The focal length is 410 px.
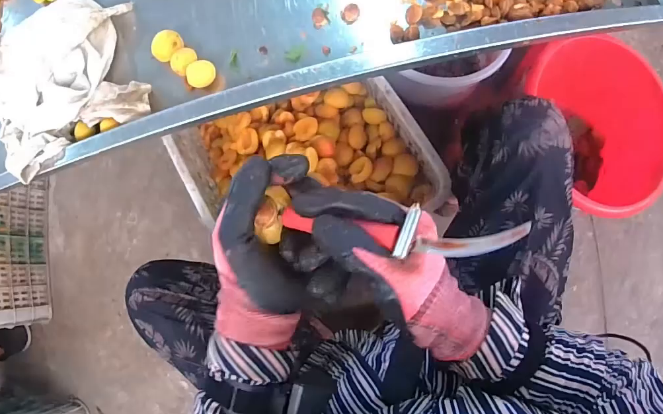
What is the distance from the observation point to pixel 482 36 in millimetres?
402

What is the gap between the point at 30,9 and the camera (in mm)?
588

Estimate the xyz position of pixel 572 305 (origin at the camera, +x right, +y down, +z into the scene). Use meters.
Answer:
(0.539, 0.227, 0.775)

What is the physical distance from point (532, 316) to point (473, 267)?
0.310 feet

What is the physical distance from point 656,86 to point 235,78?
722 millimetres

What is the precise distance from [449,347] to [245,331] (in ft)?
0.495

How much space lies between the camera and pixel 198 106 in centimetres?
44.5

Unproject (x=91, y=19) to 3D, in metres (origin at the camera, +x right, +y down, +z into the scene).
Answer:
(-0.361, -0.281, 0.488)

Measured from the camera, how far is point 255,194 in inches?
11.63

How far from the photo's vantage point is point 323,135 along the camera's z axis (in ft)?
2.140

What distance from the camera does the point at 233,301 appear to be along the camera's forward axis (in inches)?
11.67

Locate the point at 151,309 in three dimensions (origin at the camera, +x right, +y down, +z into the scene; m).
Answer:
(-0.232, 0.137, 0.481)

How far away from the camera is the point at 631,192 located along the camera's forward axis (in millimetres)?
681

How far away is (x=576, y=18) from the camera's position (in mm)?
383

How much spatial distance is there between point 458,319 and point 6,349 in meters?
1.288

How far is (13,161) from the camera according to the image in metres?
0.474
